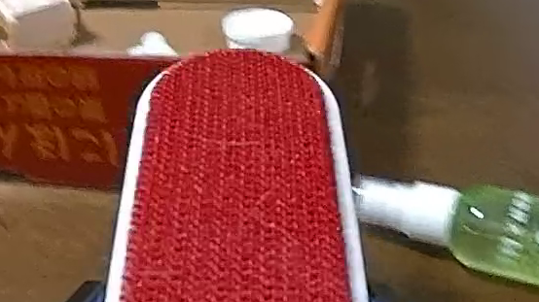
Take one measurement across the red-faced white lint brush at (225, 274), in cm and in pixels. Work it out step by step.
Physical span ~ 4.8 cm
Opposite edges: (106, 286), (364, 261)
Span in the image = sqrt((364 - 106)**2 + (286 - 261)**2) = 259 px
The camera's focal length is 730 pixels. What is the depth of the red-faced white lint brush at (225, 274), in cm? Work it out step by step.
Depth = focal length * physical span / span in the image = 730 * 4.8 / 259 = 13.5 cm
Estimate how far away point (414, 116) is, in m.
0.368
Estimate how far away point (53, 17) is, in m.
0.444
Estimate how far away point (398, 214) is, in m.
0.272
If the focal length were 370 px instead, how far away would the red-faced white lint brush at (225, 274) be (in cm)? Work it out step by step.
Depth = focal length * physical span / span in the image = 370 * 4.8 / 259 = 6.9 cm
